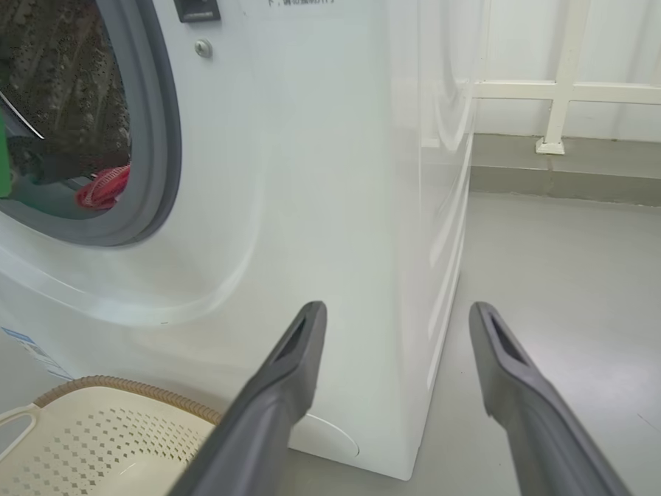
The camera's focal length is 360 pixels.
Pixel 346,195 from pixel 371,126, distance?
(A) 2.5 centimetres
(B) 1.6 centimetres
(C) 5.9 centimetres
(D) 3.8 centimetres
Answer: D
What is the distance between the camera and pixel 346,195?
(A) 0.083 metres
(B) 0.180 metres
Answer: B
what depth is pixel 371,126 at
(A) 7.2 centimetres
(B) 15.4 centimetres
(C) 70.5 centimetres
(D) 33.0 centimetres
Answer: B
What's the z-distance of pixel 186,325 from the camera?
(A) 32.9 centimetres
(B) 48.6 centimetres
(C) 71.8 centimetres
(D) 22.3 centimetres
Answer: A
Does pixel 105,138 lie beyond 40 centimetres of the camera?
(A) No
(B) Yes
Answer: B
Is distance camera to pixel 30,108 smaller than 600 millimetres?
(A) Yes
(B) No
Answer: A
